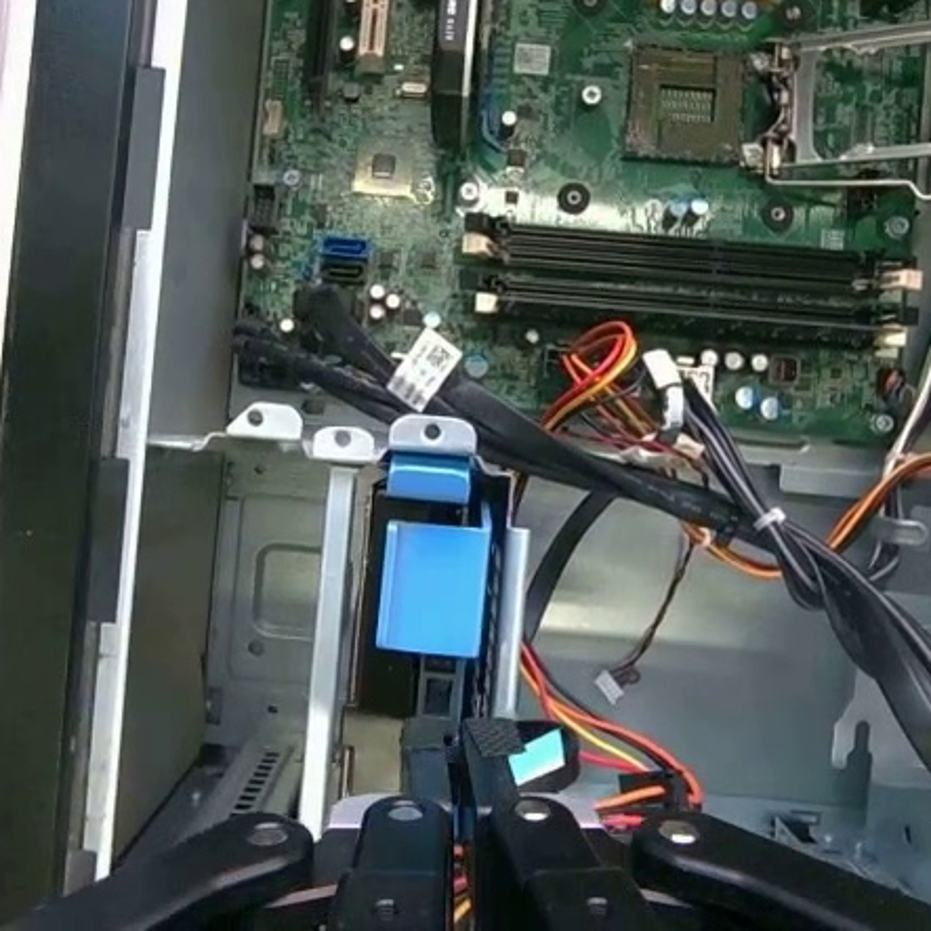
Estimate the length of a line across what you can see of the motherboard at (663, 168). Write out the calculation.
Real size ≈ 23.2 cm
Opposite edges: (255, 138), (898, 186)
Size in pixels = sqrt((898 - 255)^2 + (186 - 138)^2) = 645 px
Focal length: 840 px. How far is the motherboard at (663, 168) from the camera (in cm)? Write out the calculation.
Distance = focal length * real size / size in pixels = 840 * 23.2 / 645 = 30.2 cm
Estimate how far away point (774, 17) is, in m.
0.306
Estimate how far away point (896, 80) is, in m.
0.303
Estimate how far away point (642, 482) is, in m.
0.251
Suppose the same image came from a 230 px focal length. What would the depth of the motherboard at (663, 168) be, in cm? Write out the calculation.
Distance = focal length * real size / size in pixels = 230 * 23.2 / 645 = 8.3 cm
